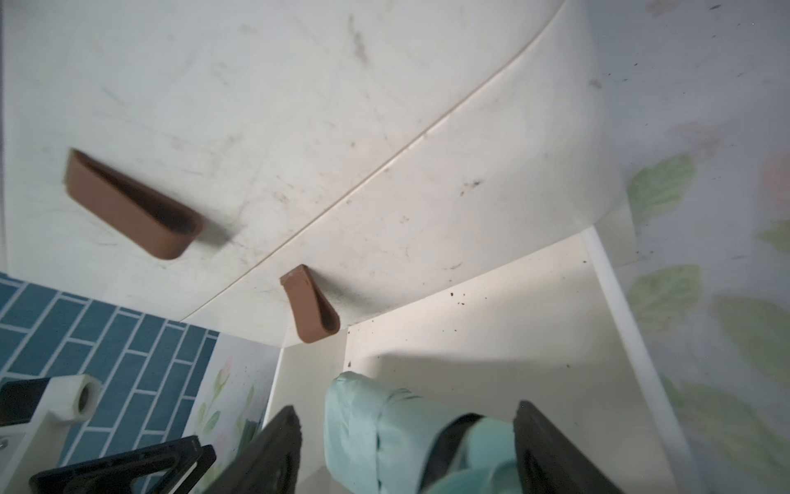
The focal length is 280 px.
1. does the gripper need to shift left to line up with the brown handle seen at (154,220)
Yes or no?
yes
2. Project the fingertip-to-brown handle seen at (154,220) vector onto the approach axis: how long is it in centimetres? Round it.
2
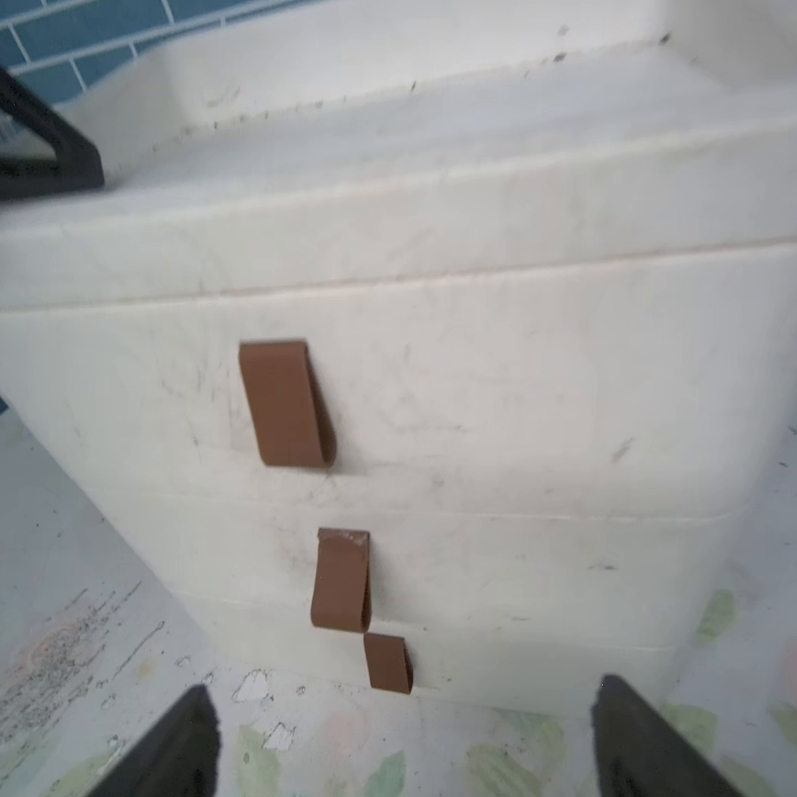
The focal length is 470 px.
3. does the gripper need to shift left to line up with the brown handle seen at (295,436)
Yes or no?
yes
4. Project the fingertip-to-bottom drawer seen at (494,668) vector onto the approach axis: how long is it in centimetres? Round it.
9
